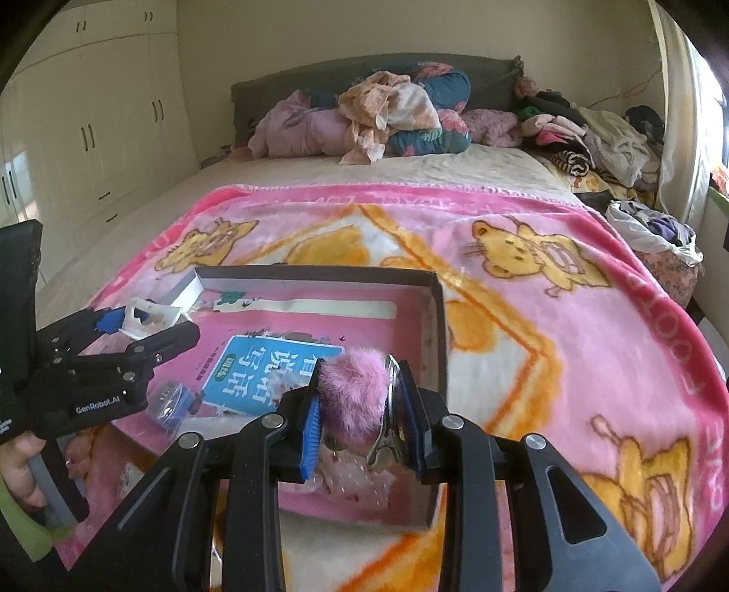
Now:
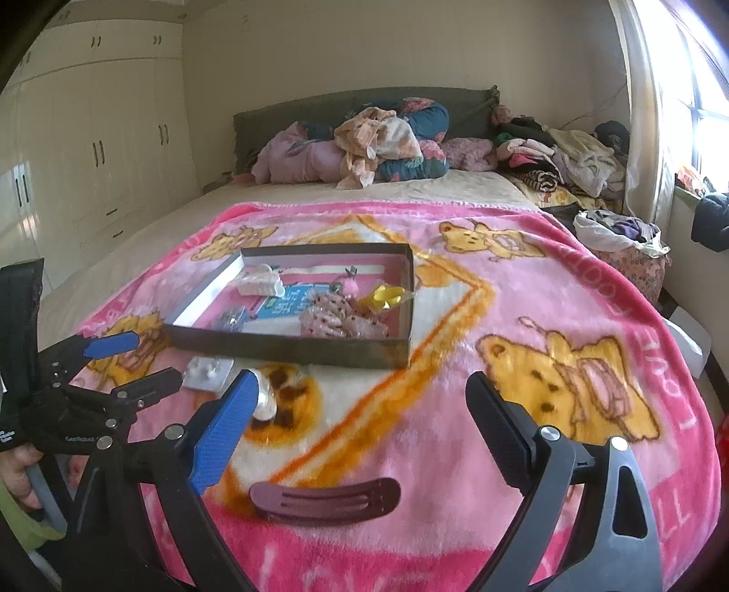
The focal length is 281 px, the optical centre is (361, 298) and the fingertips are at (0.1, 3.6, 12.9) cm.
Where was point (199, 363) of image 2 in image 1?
[130, 478]
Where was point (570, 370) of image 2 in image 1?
[637, 505]
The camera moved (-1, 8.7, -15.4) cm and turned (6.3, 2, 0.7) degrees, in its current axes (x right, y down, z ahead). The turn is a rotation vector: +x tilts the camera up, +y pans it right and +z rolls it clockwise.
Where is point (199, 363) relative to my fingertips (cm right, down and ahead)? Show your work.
Match in image 1: (130, 478)
Lens distortion: too large to triangulate
Depth by eye ~ 26.0 cm
Right of the camera ~ -17.5 cm
Down from the camera ~ 6.9 cm
Offset = (right, down, depth) - fingertips = (-17.5, 6.9, 26.0) - (0.1, 3.6, 12.9) = (-17.6, 3.3, 13.1) cm
Would the fingertips close on that exact spot? no
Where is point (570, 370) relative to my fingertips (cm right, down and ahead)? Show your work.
Match in image 1: (637, 505)
Lens distortion: too large to triangulate
Depth by eye ~ 22.3 cm
Right of the camera ~ 21.6 cm
Down from the camera ~ 7.3 cm
Offset = (right, down, depth) - fingertips = (21.6, 7.3, 22.3) - (0.1, 3.6, 12.9) = (21.5, 3.7, 9.4) cm
Would the fingertips close on that exact spot? no
